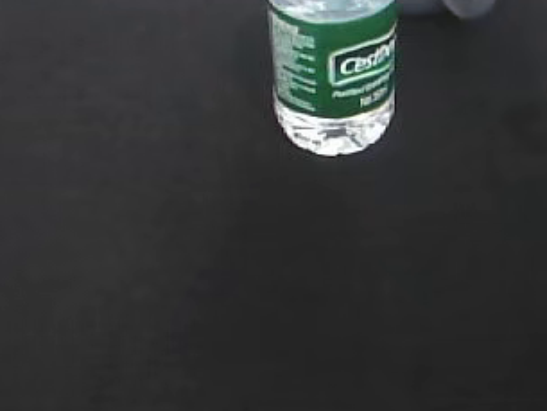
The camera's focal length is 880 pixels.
viewer distance to the spot at 381,340 = 33.9 cm.
the spot at 76,176 camera range = 41.7 cm.
the spot at 86,216 depth estimate = 39.8 cm.
distant one of the spot at 63,318, the spot at 173,166 = The spot at 173,166.
camera-to-spot at 504,54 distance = 46.7 cm.
the spot at 63,318 to the spot at 381,340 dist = 12.7 cm.
the spot at 76,176 → the spot at 173,166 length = 4.5 cm.
